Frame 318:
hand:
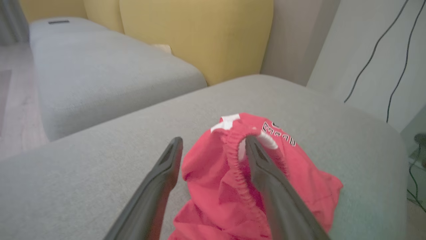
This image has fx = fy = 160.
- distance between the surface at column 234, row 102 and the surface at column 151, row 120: 20cm.
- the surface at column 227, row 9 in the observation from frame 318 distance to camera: 58cm.
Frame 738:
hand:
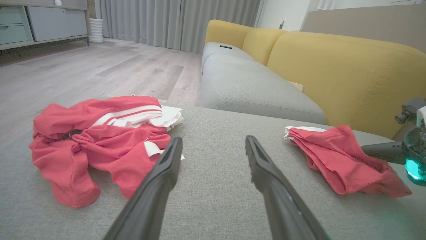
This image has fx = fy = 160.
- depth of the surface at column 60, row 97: 108cm.
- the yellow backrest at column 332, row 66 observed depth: 81cm.
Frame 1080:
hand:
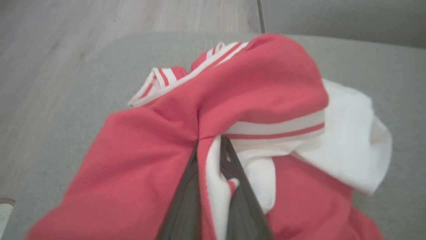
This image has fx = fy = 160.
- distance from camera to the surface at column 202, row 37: 22cm.
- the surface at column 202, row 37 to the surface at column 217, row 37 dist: 2cm.
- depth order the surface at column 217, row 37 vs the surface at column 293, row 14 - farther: The surface at column 293, row 14.
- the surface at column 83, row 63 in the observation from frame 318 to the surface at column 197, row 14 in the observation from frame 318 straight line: 49cm.
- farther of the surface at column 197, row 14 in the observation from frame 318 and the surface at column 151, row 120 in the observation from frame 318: The surface at column 197, row 14 in the observation from frame 318.
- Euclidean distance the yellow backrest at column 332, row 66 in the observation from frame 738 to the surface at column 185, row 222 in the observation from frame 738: 98cm.
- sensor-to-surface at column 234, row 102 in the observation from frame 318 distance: 41cm.
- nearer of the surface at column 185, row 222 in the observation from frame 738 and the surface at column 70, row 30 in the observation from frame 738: The surface at column 185, row 222 in the observation from frame 738.
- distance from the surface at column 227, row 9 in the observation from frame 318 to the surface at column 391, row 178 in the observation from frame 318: 66cm.
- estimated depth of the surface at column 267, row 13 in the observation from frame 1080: 52cm.
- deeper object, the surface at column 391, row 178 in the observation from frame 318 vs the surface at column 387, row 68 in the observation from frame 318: The surface at column 387, row 68 in the observation from frame 318.
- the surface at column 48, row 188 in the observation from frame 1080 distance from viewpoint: 14cm.
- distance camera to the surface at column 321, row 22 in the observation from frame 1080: 35cm.
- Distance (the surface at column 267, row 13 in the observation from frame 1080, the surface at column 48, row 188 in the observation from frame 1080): 66cm.
